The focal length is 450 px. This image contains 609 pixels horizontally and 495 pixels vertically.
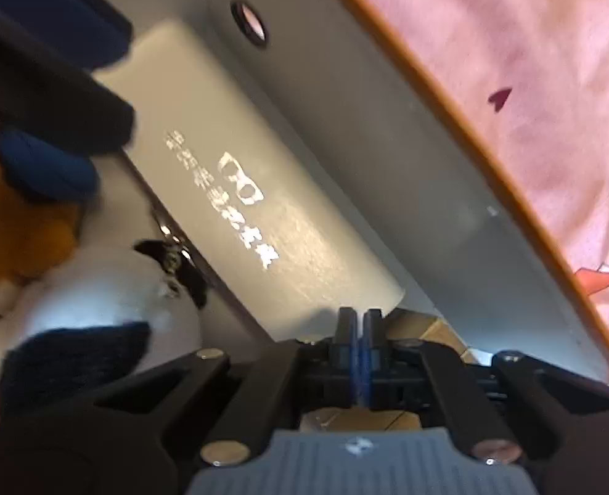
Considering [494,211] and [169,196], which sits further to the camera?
[169,196]

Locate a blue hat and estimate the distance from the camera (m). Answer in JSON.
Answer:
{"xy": [49, 167], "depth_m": 0.144}

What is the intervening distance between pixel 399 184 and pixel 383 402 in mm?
81

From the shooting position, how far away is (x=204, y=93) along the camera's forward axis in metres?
0.19

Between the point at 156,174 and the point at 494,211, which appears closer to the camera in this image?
the point at 494,211

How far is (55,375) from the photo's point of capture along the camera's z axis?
0.353 ft

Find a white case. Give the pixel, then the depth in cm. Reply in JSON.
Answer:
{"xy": [246, 178], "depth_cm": 18.7}

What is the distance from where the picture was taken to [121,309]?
134 millimetres

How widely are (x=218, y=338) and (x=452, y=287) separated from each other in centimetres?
10.0

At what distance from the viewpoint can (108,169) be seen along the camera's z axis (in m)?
0.19

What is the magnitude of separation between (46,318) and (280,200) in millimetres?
104

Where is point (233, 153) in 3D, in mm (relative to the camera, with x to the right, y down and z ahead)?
(-30, -38, 187)

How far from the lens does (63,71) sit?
0.233ft

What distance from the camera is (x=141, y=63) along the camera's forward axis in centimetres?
18.0

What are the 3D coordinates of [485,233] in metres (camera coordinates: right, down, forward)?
(0.051, -0.004, 0.124)

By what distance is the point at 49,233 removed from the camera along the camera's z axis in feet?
0.48

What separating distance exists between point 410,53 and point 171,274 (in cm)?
11.1

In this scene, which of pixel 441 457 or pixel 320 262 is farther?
pixel 320 262

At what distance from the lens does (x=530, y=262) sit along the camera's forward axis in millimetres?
113
